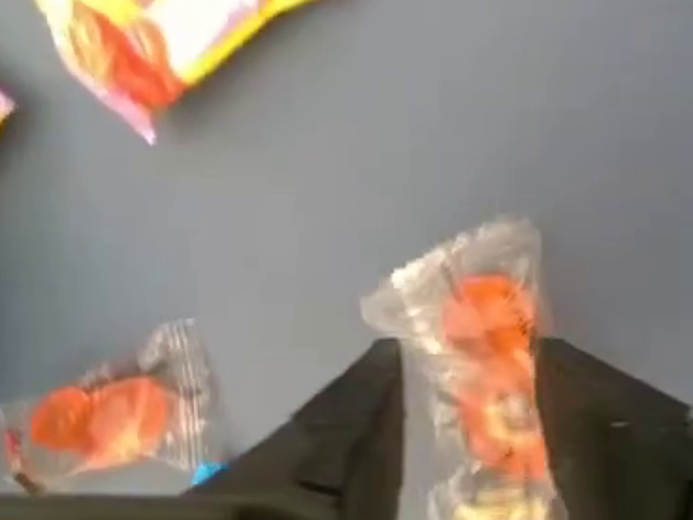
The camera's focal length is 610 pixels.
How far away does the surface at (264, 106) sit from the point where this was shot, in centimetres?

Approximately 14.1 centimetres.

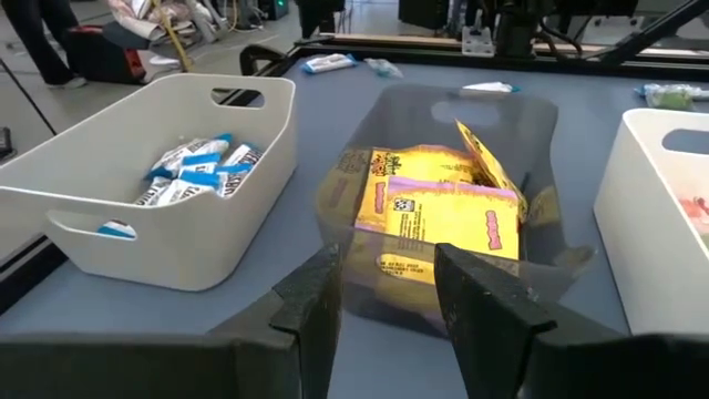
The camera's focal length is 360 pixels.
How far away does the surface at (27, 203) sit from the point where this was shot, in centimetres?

Approximately 20.6 centimetres.

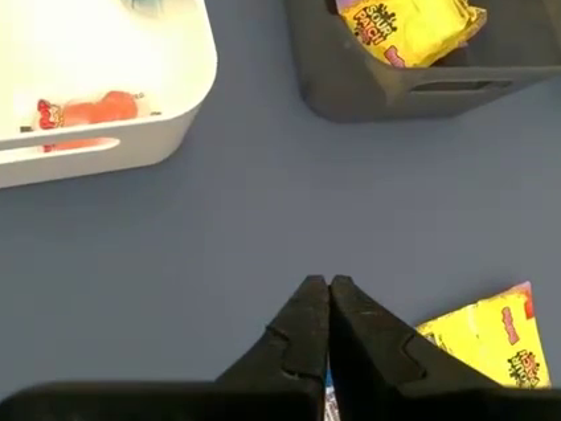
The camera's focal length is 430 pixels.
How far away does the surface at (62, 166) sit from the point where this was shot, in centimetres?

Approximately 18.9 centimetres.

